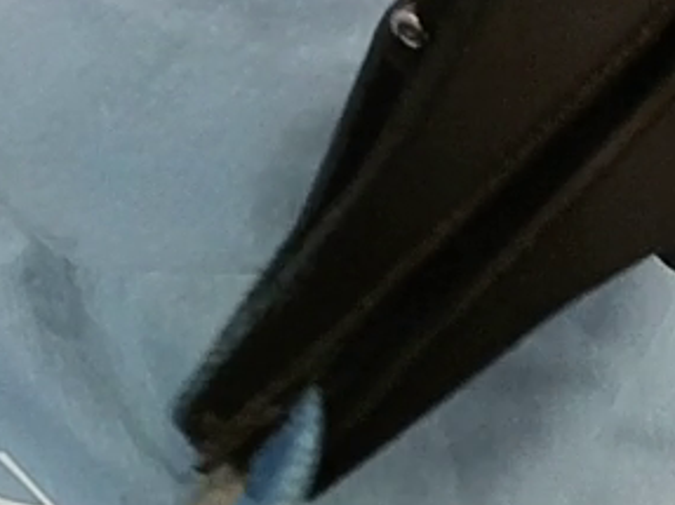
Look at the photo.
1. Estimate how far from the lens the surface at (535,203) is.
That's 2.9 inches.
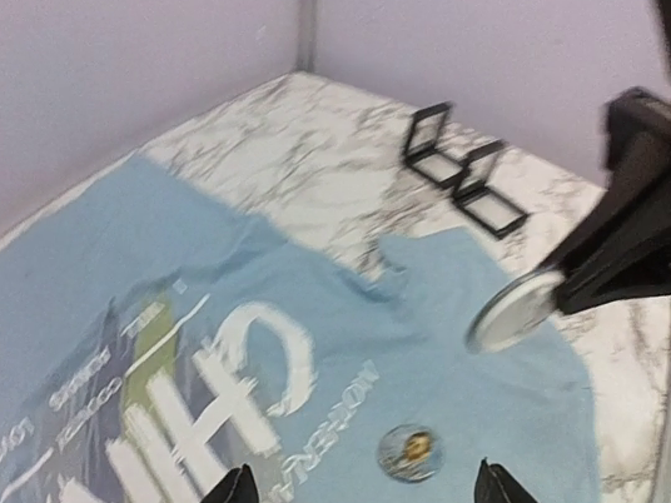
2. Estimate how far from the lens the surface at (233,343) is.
That's 13.0 inches.
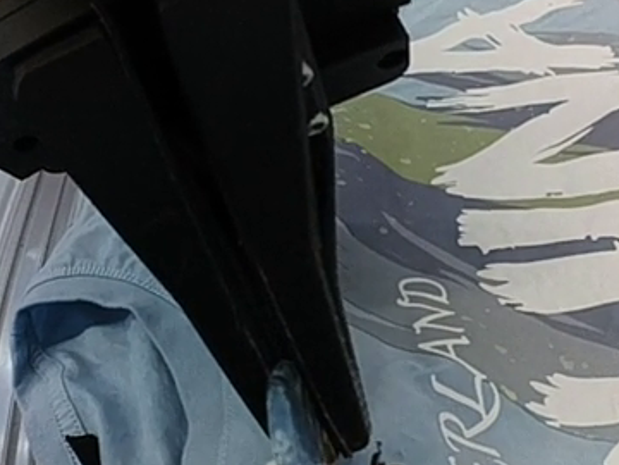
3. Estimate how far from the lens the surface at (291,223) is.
That's 3.3 inches.
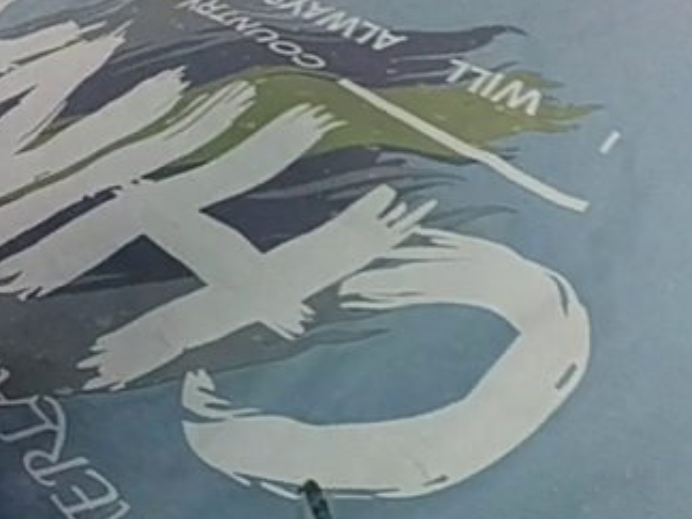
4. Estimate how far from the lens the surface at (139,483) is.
That's 6.6 inches.
